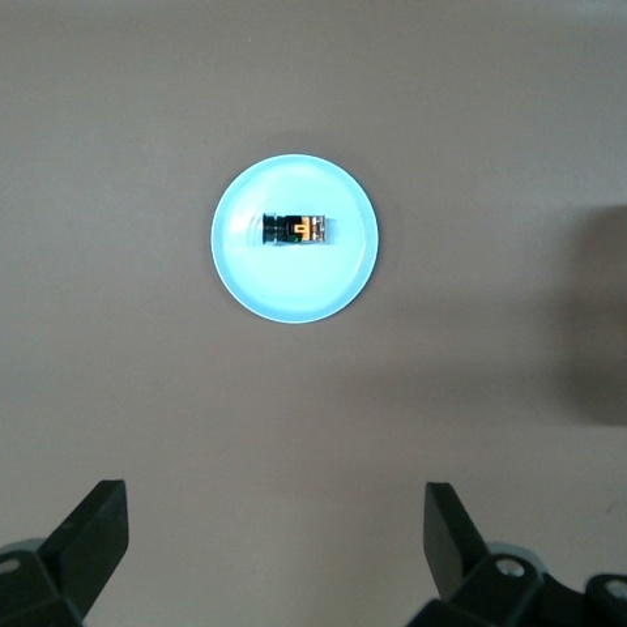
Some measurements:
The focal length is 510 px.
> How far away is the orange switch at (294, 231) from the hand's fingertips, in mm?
412
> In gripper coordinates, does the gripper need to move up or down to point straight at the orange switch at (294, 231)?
up
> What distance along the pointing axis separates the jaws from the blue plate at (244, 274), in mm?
423
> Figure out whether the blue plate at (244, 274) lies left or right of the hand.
left
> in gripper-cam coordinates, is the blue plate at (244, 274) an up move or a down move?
up
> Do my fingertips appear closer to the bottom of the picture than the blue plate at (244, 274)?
yes
